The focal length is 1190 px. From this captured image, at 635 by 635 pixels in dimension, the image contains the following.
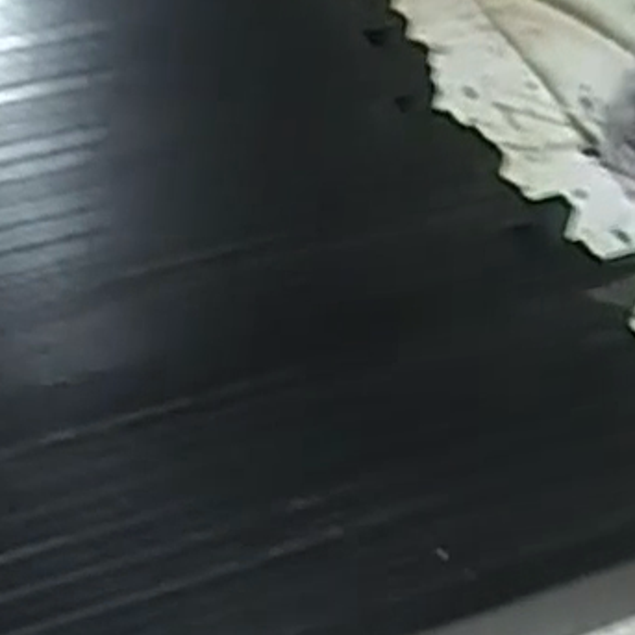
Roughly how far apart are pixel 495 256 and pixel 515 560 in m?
0.161

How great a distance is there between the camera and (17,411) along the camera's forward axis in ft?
1.538

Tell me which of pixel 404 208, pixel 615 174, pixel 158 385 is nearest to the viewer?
pixel 158 385

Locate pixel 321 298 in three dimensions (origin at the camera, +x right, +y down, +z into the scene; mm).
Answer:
(1, -8, 519)

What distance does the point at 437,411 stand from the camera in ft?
1.573

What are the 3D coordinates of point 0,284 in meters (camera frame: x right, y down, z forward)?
(-0.142, -0.015, 0.522)

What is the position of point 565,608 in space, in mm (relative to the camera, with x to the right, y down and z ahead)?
(88, 104, 433)

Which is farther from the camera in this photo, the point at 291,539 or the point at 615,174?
the point at 615,174

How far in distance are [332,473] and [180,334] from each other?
0.095m

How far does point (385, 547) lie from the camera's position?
43.1cm

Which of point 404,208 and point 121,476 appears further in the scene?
point 404,208

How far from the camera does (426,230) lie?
548 mm

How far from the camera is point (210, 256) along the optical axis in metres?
0.529

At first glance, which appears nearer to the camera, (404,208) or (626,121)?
(404,208)

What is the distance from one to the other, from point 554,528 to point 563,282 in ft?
0.459

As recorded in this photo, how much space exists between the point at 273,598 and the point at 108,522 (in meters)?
0.068

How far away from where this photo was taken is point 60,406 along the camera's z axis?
18.53 inches

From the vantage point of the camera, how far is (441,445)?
0.467 metres

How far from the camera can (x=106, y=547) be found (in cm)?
42.3

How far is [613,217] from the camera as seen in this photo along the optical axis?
26.39 inches

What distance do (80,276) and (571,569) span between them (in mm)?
240

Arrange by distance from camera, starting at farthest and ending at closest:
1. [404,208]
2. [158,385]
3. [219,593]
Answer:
1. [404,208]
2. [158,385]
3. [219,593]

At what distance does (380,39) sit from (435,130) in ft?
0.309
